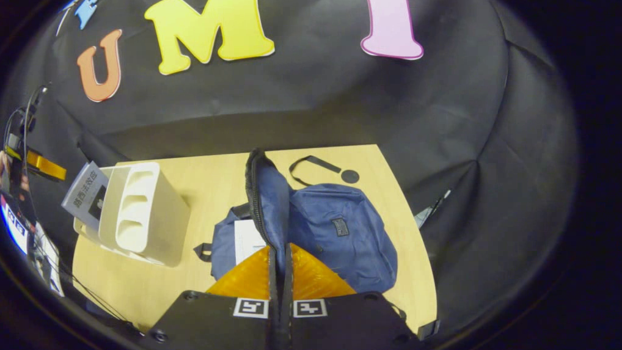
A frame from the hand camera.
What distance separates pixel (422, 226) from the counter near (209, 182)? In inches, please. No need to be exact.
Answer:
Best guess: 49 inches.
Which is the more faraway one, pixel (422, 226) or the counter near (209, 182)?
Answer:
Pixel (422, 226) is further.
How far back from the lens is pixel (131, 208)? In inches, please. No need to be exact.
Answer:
13 inches or so.
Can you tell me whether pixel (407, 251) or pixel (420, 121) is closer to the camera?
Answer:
Going with pixel (407, 251).
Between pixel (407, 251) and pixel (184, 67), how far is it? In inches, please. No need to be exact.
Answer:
Estimated: 34 inches.
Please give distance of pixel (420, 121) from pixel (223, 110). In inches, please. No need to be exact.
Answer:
My estimate is 27 inches.
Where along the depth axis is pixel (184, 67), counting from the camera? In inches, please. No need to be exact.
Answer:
Approximately 17 inches.
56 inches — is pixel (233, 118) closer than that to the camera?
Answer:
Yes
